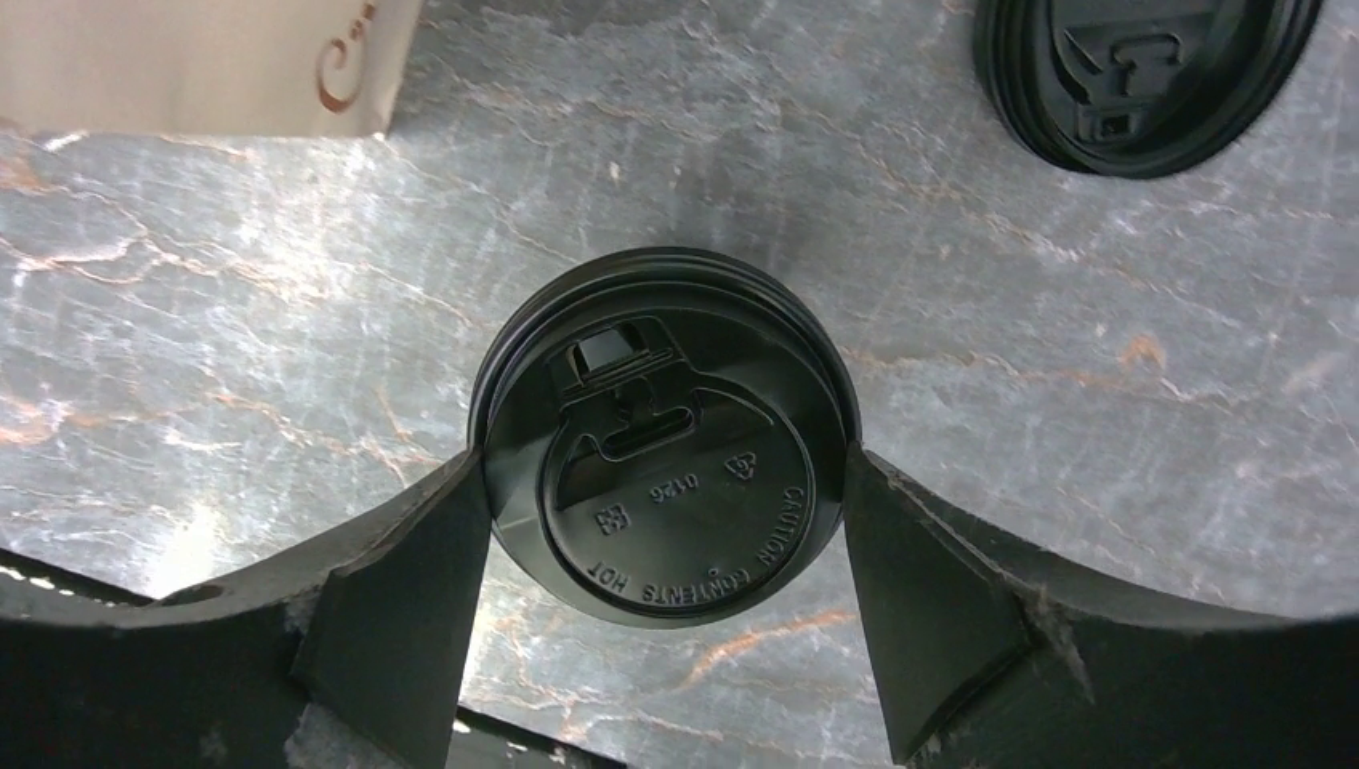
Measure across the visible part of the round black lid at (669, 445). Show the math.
Physical size ≈ 8.2 cm
Endpoints: (616, 255), (718, 618)
Apparent size = sqrt((718 - 616)^2 + (618 - 255)^2) = 377 px
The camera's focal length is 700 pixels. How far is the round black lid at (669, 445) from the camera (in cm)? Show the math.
Depth = focal length * physical size / apparent size = 700 * 8.2 / 377 = 15.2 cm
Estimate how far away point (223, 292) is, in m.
0.228
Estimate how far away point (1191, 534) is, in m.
0.299
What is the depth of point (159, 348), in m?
0.232
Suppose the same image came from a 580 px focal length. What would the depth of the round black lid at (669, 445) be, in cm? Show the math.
Depth = focal length * physical size / apparent size = 580 * 8.2 / 377 = 12.6 cm
